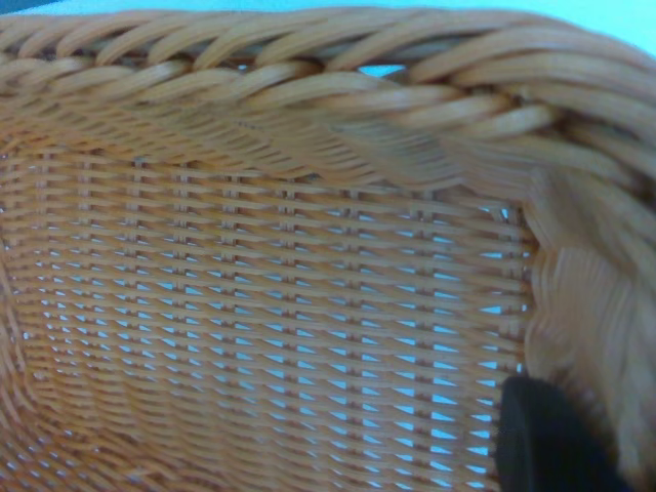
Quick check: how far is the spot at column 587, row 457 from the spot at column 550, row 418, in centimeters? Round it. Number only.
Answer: 1
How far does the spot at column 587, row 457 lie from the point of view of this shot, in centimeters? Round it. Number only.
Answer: 9
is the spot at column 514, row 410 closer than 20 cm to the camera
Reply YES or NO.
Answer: YES
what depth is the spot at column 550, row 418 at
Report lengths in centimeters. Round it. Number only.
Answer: 10
